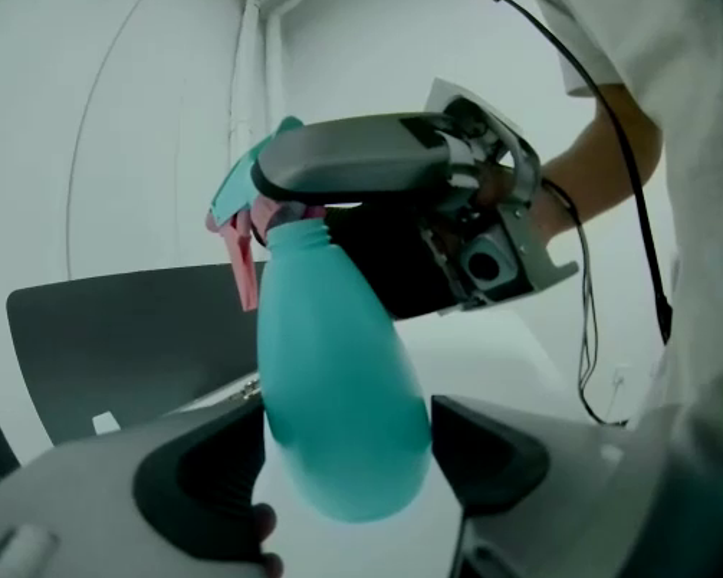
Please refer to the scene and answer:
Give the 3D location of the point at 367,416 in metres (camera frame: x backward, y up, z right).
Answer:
(-0.082, -0.053, 0.003)

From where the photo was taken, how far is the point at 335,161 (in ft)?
0.229

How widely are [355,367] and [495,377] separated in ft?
1.219

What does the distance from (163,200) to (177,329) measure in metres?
0.440

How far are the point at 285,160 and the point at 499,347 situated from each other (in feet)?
1.796

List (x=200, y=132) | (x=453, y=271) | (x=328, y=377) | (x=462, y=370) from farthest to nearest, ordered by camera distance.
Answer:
(x=200, y=132), (x=462, y=370), (x=453, y=271), (x=328, y=377)

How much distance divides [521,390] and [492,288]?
11.78 inches

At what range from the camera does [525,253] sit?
98 millimetres

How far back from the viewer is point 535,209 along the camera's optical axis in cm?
10.3

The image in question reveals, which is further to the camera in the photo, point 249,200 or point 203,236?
point 203,236

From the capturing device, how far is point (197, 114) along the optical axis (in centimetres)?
51.0

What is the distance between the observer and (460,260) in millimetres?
121

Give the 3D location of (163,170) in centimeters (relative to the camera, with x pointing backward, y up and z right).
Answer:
(-43.6, 35.2, -56.9)

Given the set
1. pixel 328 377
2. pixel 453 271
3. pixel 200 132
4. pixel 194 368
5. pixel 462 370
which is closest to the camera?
pixel 328 377

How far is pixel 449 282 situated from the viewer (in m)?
0.137

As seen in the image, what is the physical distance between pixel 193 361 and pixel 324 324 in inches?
14.79

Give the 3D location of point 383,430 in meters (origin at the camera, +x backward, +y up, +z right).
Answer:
(-0.083, -0.060, 0.010)

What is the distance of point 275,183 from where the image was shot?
0.069 m

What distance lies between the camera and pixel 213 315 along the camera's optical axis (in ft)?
1.149

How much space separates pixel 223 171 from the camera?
63.4cm

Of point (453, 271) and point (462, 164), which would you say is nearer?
point (462, 164)

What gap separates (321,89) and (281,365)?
1353mm

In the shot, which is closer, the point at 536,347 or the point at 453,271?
the point at 453,271
